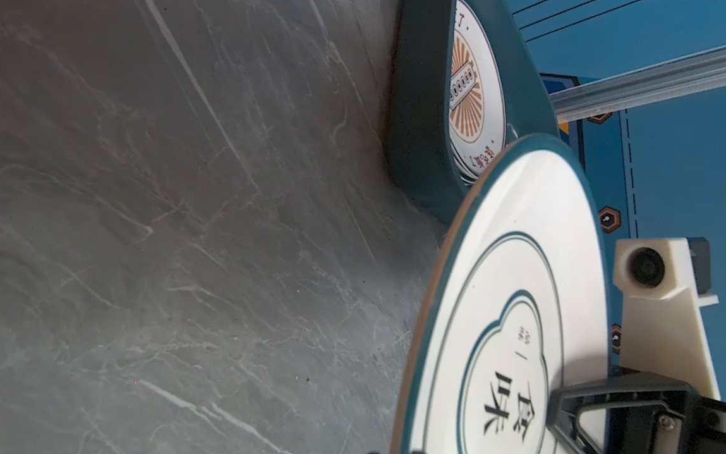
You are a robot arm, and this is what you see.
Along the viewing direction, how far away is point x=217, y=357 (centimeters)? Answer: 23.8 cm.
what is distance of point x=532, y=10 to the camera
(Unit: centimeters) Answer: 59.8 cm.
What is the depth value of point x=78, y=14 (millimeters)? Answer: 202 mm.
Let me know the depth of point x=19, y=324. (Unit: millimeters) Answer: 175 mm.
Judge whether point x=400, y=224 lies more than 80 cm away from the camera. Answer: No.
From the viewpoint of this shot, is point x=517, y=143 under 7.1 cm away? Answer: No.
